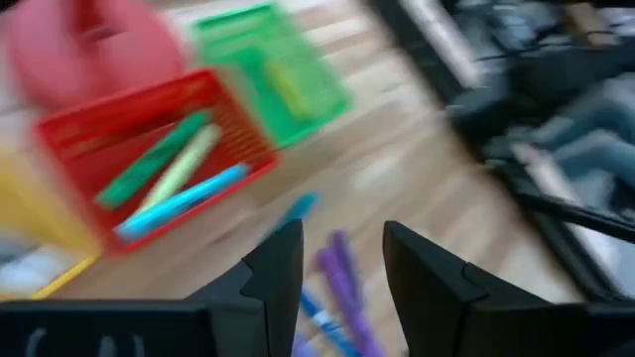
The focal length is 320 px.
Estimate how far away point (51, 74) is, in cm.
26.3
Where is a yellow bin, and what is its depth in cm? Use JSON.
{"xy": [34, 213], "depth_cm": 24.0}
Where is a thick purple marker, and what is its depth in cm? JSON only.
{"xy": [333, 271], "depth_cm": 32.9}
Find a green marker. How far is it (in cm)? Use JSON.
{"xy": [157, 157], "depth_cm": 28.6}
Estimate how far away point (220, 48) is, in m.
0.355
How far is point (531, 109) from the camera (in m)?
0.452
